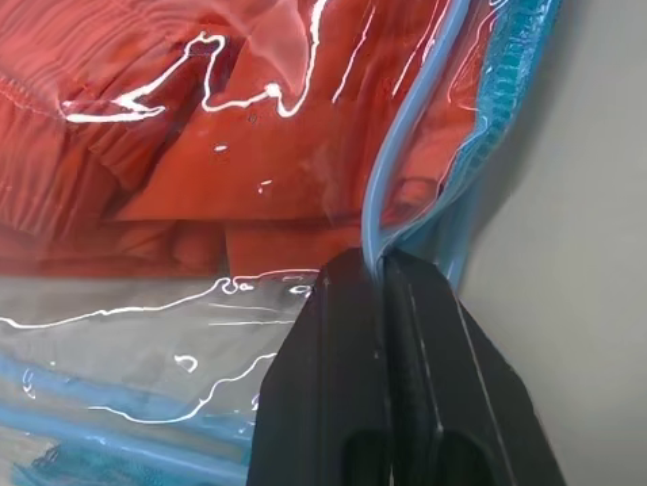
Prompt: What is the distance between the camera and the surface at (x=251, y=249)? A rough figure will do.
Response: Around 0.10 m

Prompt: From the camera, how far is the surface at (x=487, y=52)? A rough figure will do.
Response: Around 0.09 m

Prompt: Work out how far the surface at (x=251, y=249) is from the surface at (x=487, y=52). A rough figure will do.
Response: Around 0.06 m

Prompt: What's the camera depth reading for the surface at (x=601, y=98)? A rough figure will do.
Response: Around 0.10 m

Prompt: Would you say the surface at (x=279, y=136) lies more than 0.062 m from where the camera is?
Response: Yep

